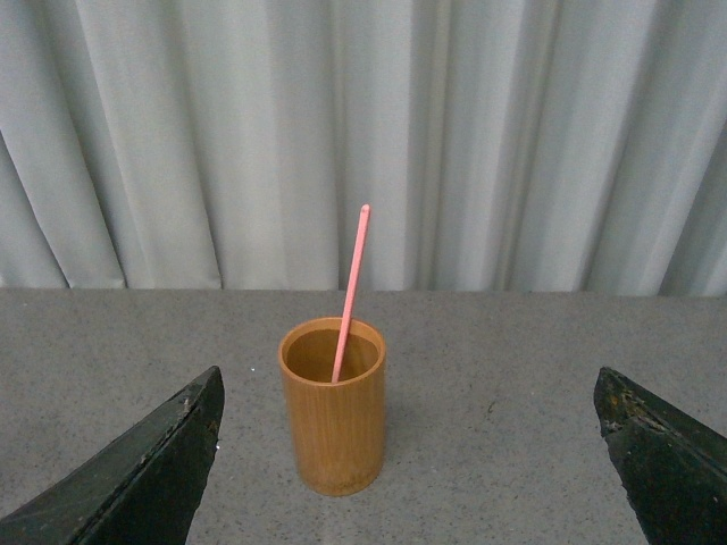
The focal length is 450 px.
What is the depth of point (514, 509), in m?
0.369
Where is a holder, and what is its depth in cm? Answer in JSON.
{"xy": [332, 404], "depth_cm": 32.2}
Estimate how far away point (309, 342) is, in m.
0.379
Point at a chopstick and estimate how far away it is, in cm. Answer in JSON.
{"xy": [349, 293], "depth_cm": 36.9}
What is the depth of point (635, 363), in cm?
52.5
